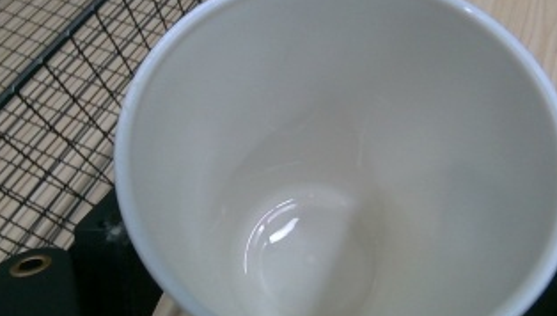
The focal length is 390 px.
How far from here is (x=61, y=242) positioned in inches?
7.90

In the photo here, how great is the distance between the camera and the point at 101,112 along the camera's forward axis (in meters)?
0.24

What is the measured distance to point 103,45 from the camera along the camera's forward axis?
0.27 meters

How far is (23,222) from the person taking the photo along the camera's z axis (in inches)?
8.07

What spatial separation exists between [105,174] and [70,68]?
0.294 ft

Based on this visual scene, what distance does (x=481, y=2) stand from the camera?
0.27 metres

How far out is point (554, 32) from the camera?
0.25 m

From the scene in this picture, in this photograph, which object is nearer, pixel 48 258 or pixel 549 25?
pixel 48 258

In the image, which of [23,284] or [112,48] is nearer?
[23,284]

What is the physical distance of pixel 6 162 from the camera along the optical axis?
22.1 cm

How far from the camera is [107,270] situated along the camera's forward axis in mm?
71

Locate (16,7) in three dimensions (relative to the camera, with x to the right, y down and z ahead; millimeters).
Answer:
(-196, -112, 288)

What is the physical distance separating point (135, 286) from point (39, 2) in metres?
0.30

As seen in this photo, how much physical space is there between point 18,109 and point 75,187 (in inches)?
2.86

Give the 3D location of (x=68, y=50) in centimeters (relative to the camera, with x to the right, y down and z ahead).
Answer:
(-14.5, -7.4, 26.6)

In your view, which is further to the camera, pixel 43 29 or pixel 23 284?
pixel 43 29
